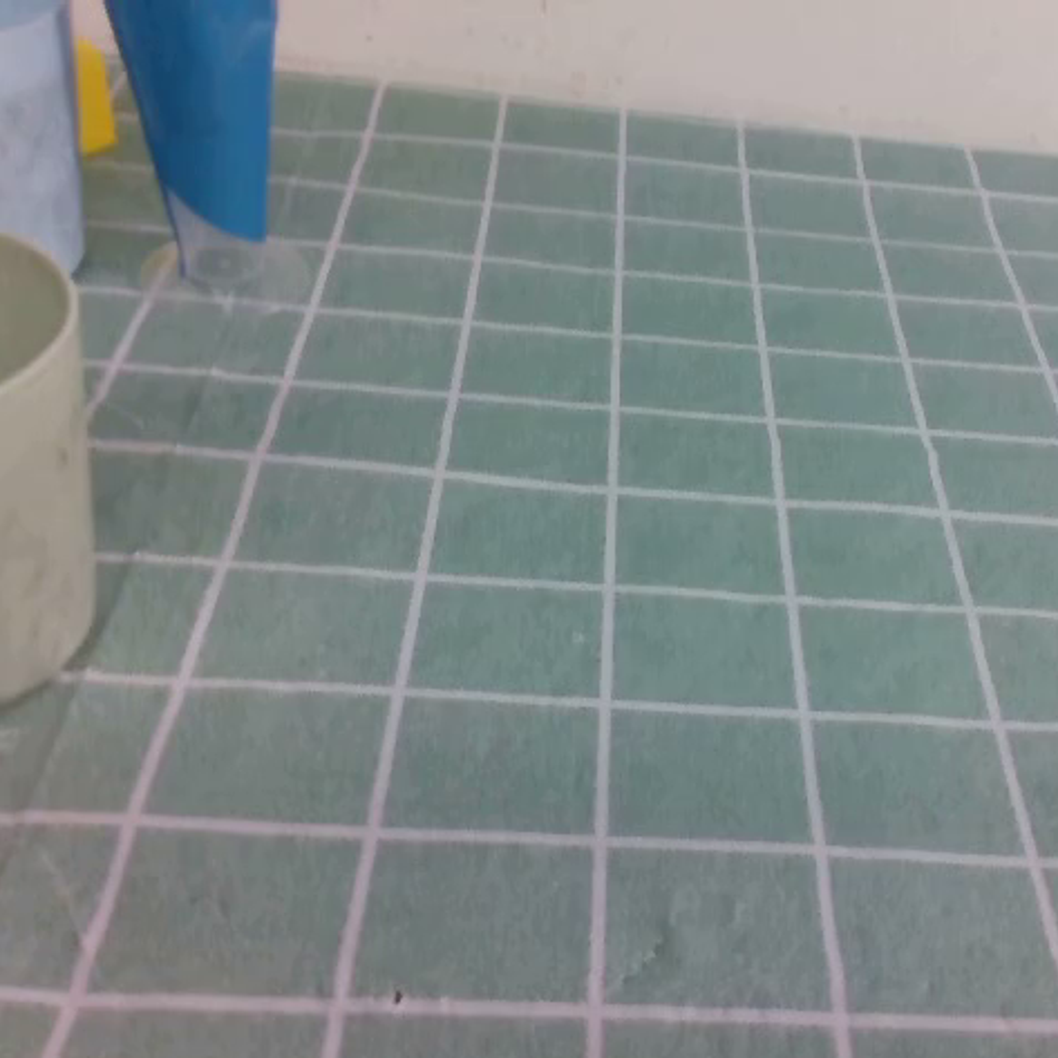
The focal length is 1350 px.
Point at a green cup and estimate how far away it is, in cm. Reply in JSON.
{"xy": [36, 470], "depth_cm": 27.0}
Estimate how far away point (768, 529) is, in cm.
38.8
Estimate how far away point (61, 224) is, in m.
0.417
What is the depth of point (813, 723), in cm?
33.4
